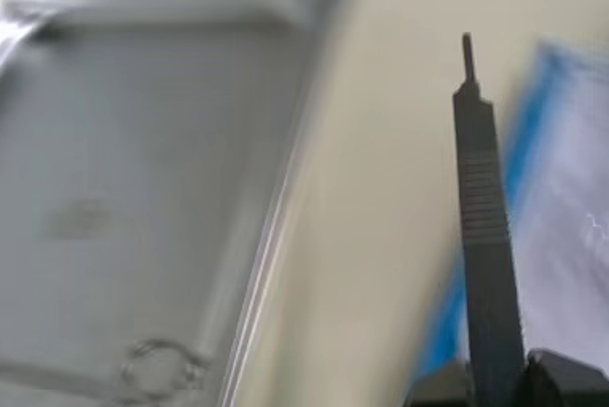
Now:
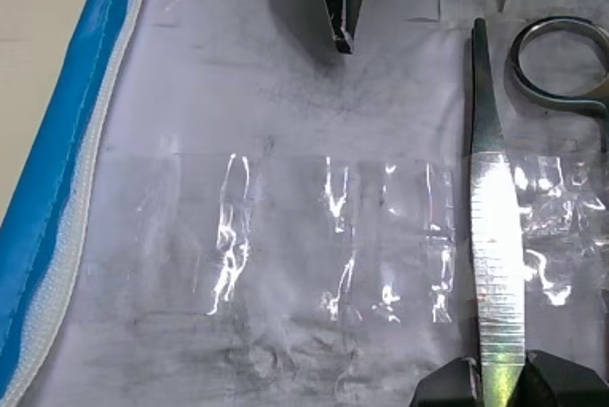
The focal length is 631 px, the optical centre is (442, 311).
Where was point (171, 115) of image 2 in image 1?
[585, 165]
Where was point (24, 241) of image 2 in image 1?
hidden
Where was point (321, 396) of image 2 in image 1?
out of view
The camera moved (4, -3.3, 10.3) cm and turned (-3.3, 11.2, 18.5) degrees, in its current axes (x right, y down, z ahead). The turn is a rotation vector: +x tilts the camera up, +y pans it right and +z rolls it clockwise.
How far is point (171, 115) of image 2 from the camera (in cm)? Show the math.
Same point in image 1: (585, 165)
Lens distortion: small
Without the rotation = (585, 165) rotated by (3.3, -11.2, -18.5) degrees = (404, 111)
Shift in x = 404 - 171 = 233 px
Pixels from centre = 404 - 442 = -38 px
Depth = (focal length * move right - pixels from centre * move ahead) / shift = (631 * 4 - (-38) * 10.3) / 233 = (2524 - (-391.4)) / 233 = 2915.4 / 233 = 12.5 cm
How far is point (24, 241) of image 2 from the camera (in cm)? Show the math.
Same point in image 1: hidden, so can't triangulate
Estimated depth ~ 11.4 cm
